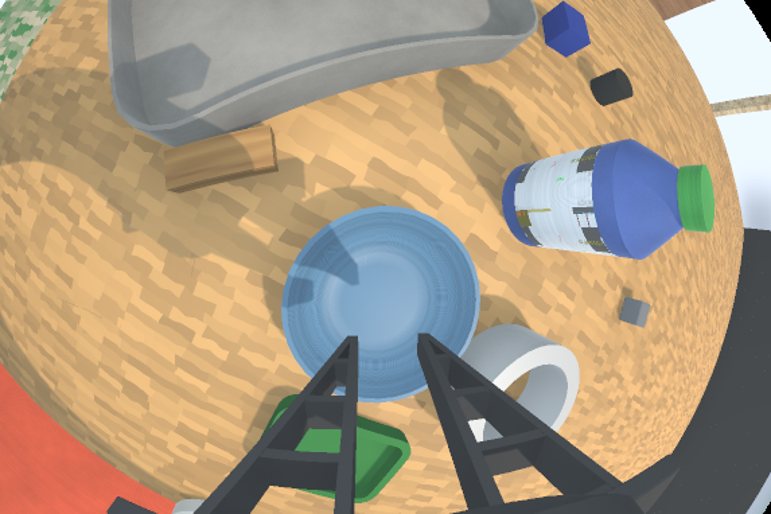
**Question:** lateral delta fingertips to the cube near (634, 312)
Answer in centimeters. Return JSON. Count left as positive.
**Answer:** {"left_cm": -27.3}

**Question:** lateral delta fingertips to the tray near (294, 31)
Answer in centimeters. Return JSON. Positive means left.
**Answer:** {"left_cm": 5.8}

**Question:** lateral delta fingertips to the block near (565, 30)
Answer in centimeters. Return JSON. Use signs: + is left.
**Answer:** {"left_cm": -16.4}

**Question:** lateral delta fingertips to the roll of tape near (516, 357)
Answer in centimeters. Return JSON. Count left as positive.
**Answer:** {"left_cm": -8.0}

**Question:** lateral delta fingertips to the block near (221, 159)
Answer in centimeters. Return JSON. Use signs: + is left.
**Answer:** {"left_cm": 9.0}

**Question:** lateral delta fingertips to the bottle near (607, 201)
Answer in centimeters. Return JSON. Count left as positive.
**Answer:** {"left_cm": -10.1}

